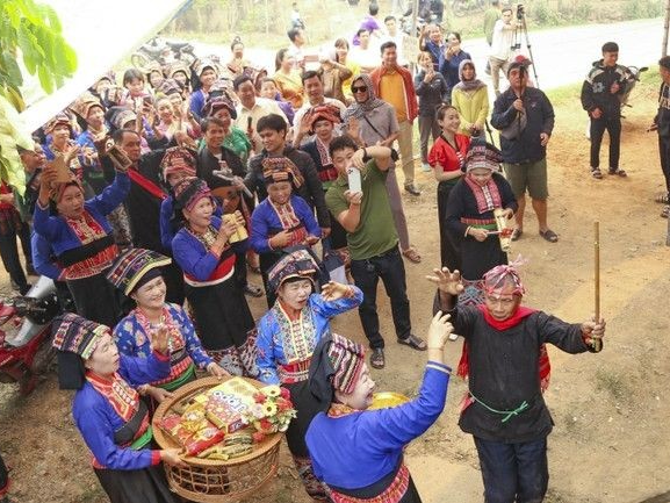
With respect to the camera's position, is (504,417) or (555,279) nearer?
(504,417)

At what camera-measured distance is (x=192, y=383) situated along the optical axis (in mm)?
4641

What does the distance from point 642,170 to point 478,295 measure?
592 centimetres

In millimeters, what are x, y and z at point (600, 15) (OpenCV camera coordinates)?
(9696, -8595, 26369)

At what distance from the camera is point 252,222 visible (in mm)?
6362

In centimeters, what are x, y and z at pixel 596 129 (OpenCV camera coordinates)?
(373, -174, 1031)

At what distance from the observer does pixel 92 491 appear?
18.3 feet

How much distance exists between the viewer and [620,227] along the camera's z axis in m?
9.30

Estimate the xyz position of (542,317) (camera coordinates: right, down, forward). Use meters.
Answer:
(1.21, 0.38, 4.20)

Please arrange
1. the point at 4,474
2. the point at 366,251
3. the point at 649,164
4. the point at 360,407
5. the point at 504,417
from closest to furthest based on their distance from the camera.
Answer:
the point at 360,407
the point at 504,417
the point at 4,474
the point at 366,251
the point at 649,164

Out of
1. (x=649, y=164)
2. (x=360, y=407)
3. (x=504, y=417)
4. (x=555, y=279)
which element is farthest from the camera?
(x=649, y=164)

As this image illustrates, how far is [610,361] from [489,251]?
153 cm

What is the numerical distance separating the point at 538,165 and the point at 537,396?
191 inches

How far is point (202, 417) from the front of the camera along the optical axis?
4179 mm

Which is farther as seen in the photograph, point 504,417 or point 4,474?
point 4,474

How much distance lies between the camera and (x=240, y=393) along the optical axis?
4318mm

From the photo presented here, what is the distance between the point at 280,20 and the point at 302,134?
19979mm

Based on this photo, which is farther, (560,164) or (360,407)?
(560,164)

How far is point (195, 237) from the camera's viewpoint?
569cm

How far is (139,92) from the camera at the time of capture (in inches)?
414

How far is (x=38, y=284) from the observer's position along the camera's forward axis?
7.29 m

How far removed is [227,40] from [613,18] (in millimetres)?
13972

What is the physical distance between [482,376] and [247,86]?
18.1 ft
